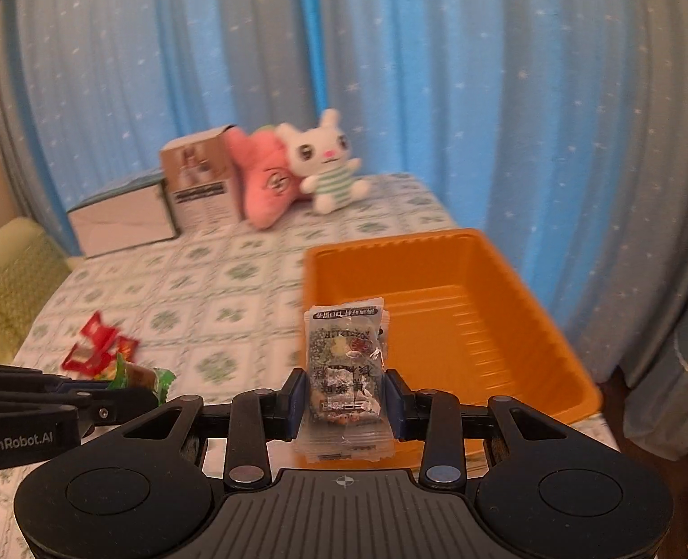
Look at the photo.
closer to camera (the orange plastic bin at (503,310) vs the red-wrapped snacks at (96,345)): orange plastic bin
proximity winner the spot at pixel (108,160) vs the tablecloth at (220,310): tablecloth at (220,310)
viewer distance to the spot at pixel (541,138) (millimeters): 668
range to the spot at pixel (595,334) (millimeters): 954
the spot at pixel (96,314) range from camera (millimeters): 400
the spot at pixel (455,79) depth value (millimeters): 676
